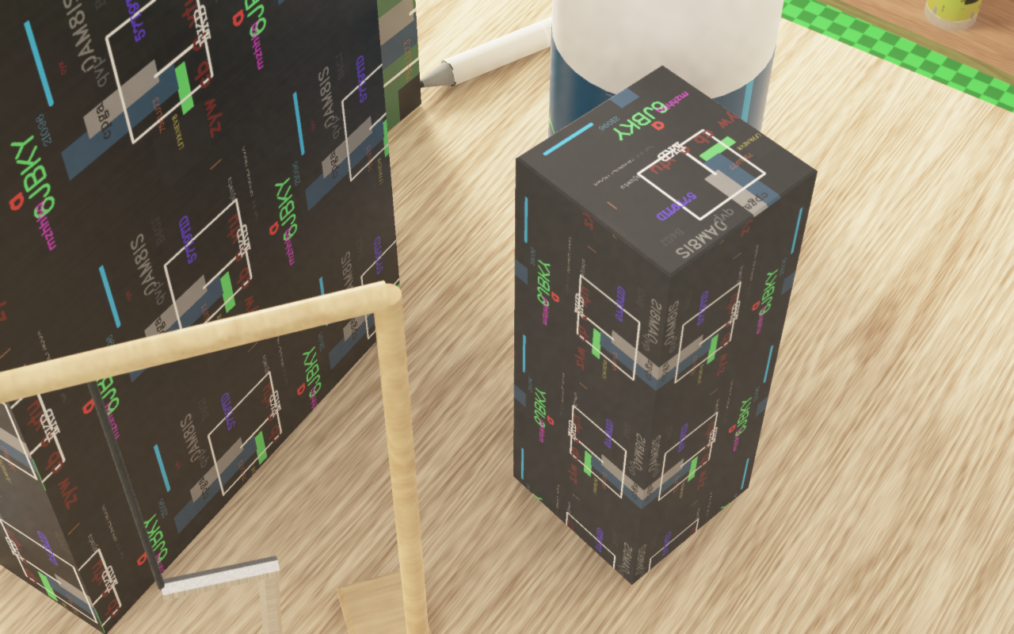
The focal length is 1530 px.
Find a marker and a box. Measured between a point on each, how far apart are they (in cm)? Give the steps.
Marker: pixel (490, 55), depth: about 80.5 cm
Box: pixel (649, 313), depth: about 49.2 cm
Gap across the image: about 14.7 cm
Depth gap = 80.5 - 49.2 = 31.3 cm
Straight-line distance = sqrt(gap across the image^2 + depth gap^2) = sqrt(14.7^2 + 31.3^2) = 34.6 cm
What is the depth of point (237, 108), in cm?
52.1
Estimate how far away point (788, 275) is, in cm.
53.7
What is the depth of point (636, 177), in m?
0.498
